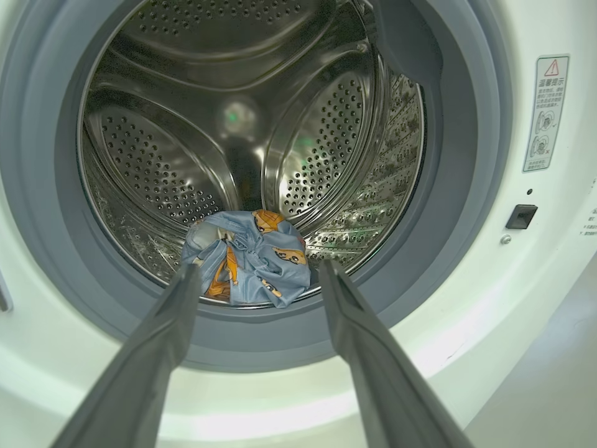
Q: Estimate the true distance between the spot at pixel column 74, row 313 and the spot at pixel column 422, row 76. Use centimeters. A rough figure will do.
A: Roughly 30 centimeters
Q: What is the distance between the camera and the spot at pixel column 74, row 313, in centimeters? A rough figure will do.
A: Roughly 20 centimeters
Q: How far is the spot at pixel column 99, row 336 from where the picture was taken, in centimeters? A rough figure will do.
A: Roughly 22 centimeters
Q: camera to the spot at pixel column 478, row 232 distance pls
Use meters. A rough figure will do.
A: Roughly 0.26 meters
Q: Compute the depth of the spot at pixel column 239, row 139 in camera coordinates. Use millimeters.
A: Roughly 494 millimeters
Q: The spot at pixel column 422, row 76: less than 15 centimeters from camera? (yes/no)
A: No
